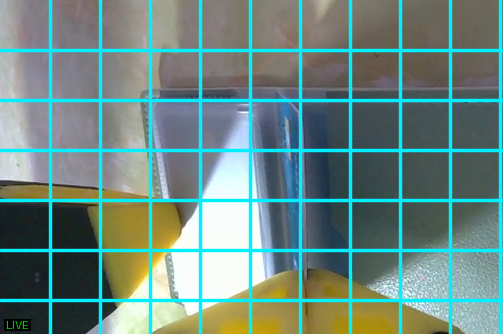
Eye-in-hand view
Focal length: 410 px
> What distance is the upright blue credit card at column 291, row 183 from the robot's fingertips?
1.6 inches
